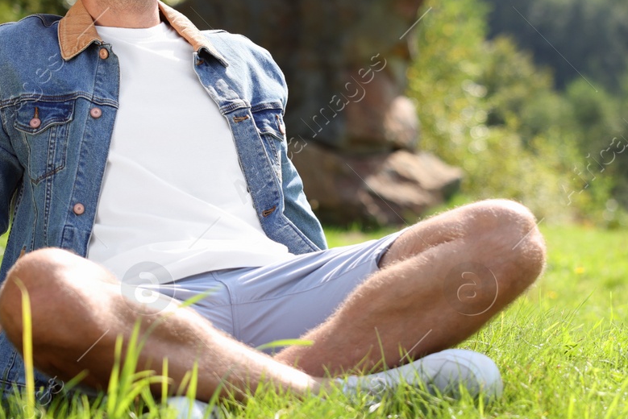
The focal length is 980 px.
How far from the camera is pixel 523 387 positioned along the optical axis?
2.36 meters

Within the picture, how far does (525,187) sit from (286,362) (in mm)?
14205

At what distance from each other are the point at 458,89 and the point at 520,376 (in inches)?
666

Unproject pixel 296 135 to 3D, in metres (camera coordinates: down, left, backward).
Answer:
(-0.72, 0.17, -9.50)

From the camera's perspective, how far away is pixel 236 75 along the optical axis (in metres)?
2.99

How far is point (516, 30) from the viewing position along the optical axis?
231ft

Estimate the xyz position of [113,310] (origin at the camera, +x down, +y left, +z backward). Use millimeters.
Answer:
(218, 436, -2155)

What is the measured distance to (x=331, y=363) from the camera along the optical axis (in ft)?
7.96

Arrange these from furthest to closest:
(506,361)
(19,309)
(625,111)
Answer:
(625,111), (506,361), (19,309)

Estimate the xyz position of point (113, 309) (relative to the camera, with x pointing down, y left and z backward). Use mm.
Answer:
(215, 437, -2158)

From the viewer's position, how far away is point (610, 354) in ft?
9.00

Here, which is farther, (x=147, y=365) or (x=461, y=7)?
(x=461, y=7)

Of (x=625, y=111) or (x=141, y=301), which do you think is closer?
(x=141, y=301)

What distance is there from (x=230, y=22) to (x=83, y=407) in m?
7.86

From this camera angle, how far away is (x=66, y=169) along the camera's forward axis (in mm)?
2681

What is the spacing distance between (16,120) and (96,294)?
84 centimetres

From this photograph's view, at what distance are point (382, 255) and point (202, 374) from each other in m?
0.65

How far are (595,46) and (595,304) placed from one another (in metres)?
71.7

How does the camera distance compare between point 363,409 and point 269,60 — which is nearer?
point 363,409

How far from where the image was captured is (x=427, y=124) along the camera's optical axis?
15.2 m

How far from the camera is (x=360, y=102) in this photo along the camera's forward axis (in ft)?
31.5

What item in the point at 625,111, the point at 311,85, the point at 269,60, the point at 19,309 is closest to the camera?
the point at 19,309

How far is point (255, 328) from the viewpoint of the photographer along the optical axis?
260 centimetres
